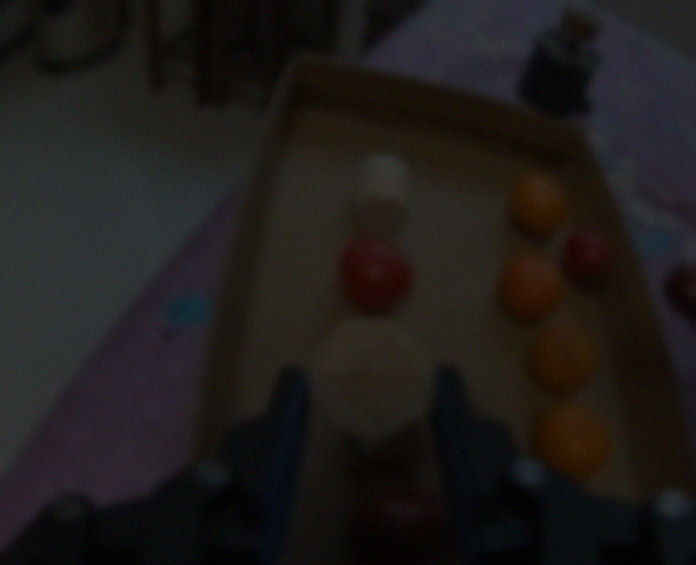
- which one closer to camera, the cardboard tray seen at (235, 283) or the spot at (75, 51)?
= cardboard tray seen at (235, 283)
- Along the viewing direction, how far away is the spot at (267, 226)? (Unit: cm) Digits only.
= 23.6
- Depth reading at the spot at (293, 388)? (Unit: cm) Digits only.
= 11.1
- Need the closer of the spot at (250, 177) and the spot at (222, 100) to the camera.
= spot at (250, 177)
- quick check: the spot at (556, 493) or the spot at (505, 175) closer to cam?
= spot at (556, 493)
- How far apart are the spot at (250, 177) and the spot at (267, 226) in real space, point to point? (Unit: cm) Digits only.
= 3.8
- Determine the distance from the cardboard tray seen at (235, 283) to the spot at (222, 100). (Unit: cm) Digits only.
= 144.3
